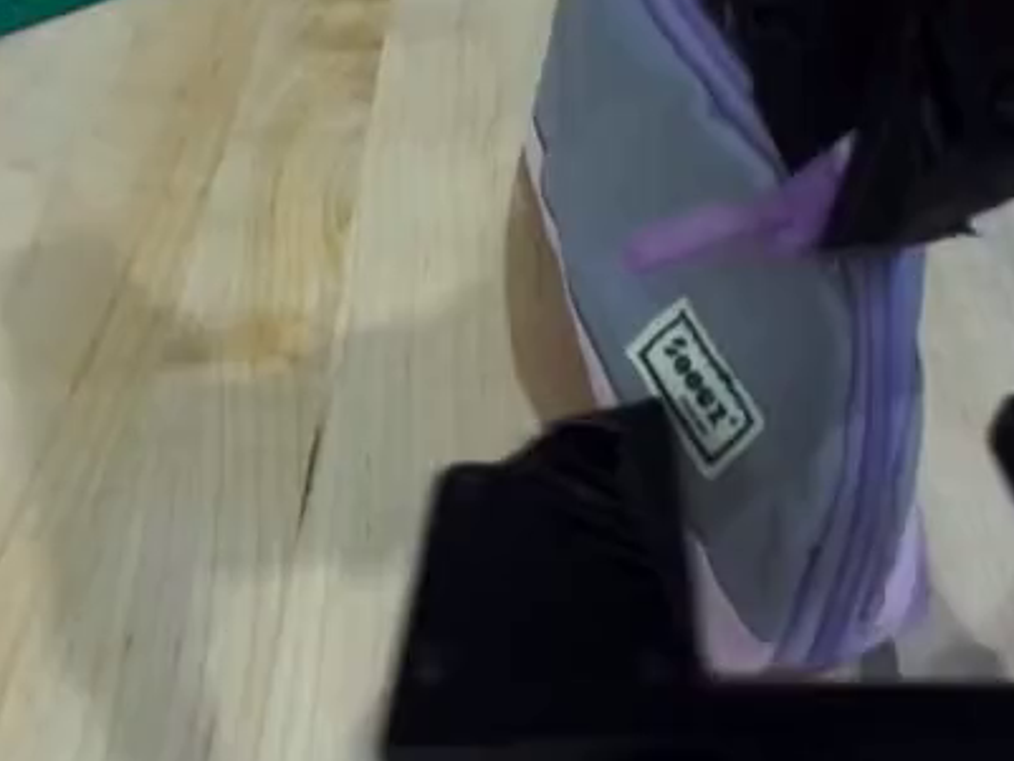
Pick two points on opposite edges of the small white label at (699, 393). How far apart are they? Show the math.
Real size ~ 3.8 cm
Opposite edges: (653, 321), (738, 453)
Apparent size = sqrt((738 - 653)**2 + (453 - 321)**2) = 157 px
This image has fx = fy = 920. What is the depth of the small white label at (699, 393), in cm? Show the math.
Depth = focal length * real size / apparent size = 920 * 3.8 / 157 = 22.3 cm
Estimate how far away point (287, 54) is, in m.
0.35
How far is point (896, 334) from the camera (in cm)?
17.9
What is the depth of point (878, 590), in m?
0.22
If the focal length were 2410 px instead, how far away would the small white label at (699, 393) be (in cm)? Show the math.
Depth = focal length * real size / apparent size = 2410 * 3.8 / 157 = 58.3 cm
